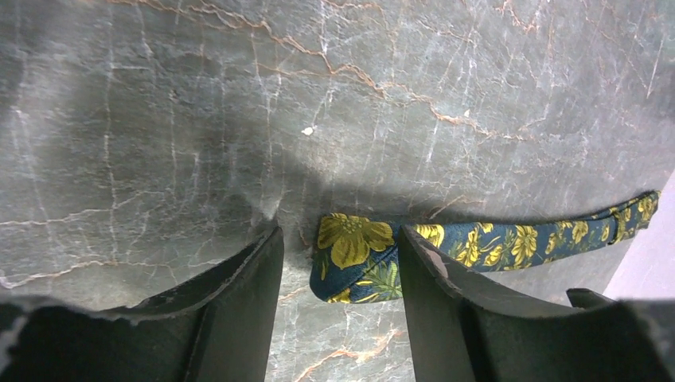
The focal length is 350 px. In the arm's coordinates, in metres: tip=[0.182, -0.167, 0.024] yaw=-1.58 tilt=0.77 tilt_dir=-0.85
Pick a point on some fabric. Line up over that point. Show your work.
Fabric: at (355, 270)
Spot straight below the gripper: (331, 230)
Gap right in the image: about 0.002 m
Gap up in the image: about -0.014 m
Image right, in the arm's axes = (cos(yaw), sin(yaw)) = (cos(-1.58), sin(-1.58)) = (-0.009, -1.000)
Image up, in the arm's axes = (-sin(yaw), cos(yaw)) = (1.000, -0.009)
Move = gap right * image right + gap up * image up = 0.002 * (-0.009, -1.000) + (-0.014) * (1.000, -0.009) = (-0.014, -0.002) m
New position = tip + move = (0.182, -0.167) + (-0.014, -0.002) = (0.168, -0.169) m
Length of the move = sqrt((-0.014)^2 + (-0.002)^2) = 0.014 m
Already lined up (within 0.02 m)? 0.014 < 0.02, so yes
